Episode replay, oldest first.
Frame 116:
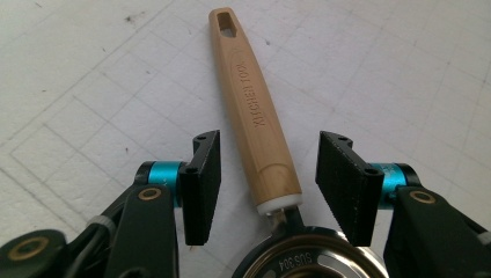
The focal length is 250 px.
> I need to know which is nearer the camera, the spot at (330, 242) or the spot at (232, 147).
The spot at (330, 242)
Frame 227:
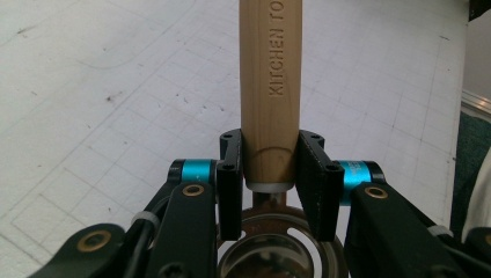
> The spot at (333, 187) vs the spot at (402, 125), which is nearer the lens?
The spot at (333, 187)
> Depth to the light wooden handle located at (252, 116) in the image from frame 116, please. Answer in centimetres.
11.4 cm
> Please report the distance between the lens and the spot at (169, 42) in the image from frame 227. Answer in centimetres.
23.4 cm
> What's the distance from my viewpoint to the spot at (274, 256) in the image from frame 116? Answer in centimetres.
10.0 cm
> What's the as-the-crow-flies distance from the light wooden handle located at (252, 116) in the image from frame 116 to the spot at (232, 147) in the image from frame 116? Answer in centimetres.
2.3 cm
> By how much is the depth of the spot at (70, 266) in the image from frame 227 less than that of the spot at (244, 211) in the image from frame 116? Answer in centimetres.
6.9 cm
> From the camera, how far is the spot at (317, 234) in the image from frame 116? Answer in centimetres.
10.2 cm
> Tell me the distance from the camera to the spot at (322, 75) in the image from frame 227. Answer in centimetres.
22.9 cm
